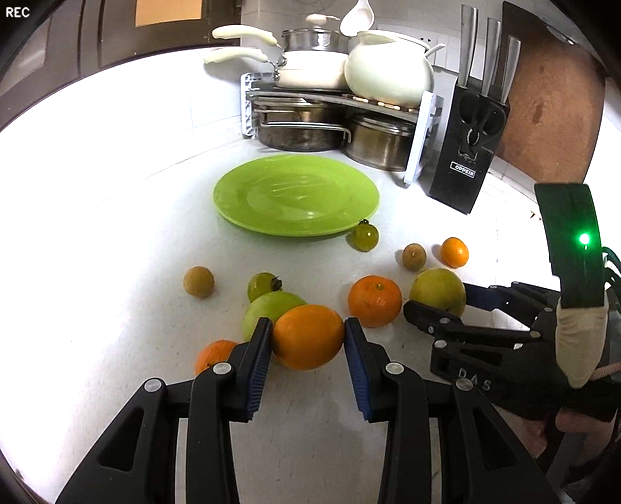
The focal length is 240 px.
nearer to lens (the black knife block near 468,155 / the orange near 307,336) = The orange
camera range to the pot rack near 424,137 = 29.4 centimetres
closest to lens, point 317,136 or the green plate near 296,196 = The green plate near 296,196
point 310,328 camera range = 10.3 centimetres
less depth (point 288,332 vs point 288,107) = Point 288,332
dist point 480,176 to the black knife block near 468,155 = 3.8 centimetres
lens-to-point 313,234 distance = 23.5 centimetres
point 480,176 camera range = 28.4 centimetres
